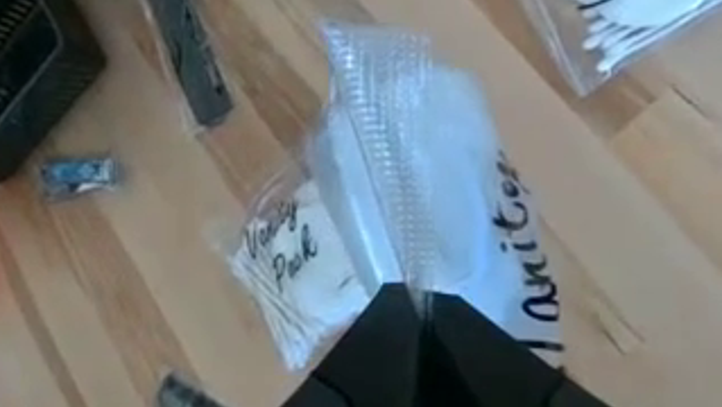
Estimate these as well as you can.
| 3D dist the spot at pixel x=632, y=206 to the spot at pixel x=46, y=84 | 35.6 cm. |
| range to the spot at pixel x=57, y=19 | 44.9 cm. |
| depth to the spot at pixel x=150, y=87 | 47.3 cm. |
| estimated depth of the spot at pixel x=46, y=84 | 46.2 cm. |
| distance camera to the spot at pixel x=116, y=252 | 47.8 cm. |
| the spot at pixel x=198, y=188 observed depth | 45.0 cm. |
